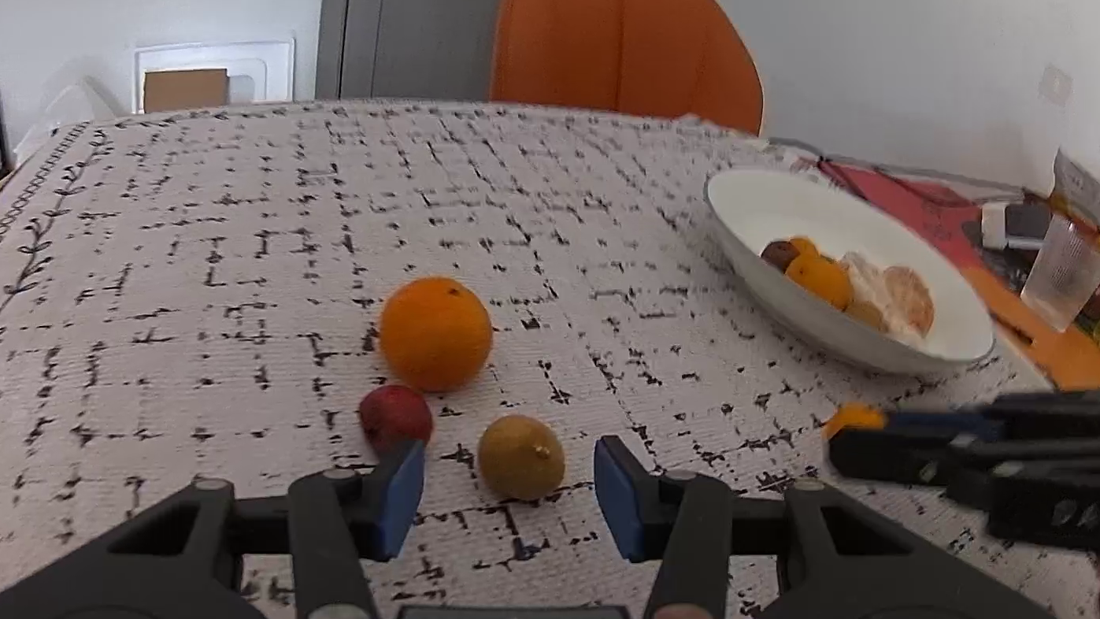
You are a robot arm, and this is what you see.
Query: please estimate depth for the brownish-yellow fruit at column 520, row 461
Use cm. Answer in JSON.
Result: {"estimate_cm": 16.7}
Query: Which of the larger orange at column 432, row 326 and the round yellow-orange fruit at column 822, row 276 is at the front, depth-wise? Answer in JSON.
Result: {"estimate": "larger orange"}
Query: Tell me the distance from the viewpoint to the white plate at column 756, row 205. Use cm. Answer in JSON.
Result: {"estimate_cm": 36.0}
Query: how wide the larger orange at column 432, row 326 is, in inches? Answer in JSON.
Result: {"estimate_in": 1.5}
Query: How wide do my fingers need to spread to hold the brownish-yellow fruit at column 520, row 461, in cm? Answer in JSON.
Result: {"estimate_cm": 2.6}
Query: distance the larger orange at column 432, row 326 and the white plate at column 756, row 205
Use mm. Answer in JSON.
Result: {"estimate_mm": 259}
